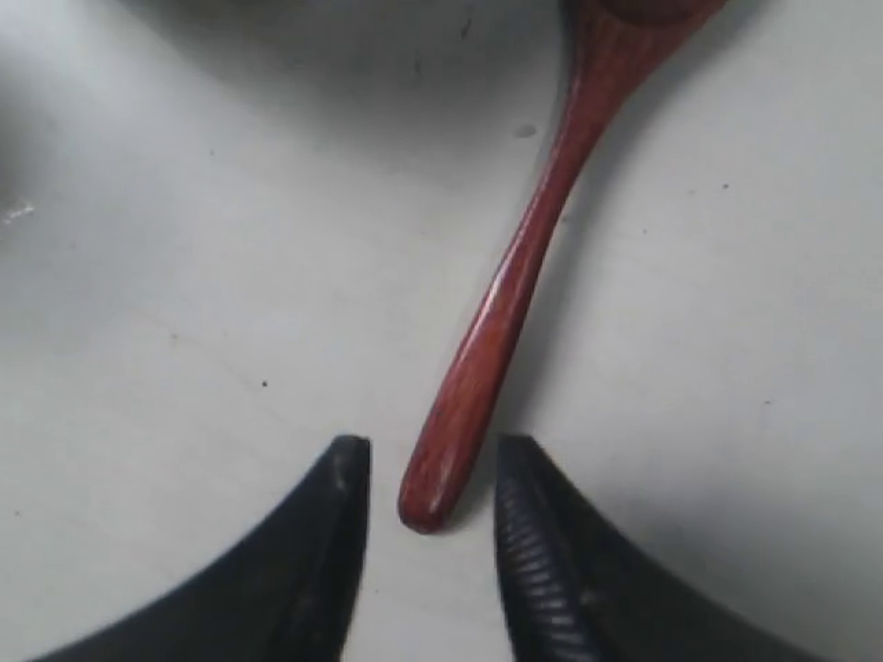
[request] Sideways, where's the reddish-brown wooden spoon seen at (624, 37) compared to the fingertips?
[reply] 4.3 cm right
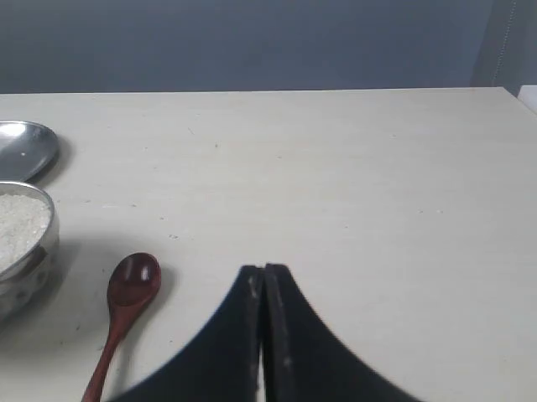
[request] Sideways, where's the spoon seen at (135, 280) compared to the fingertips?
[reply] 10.1 cm left
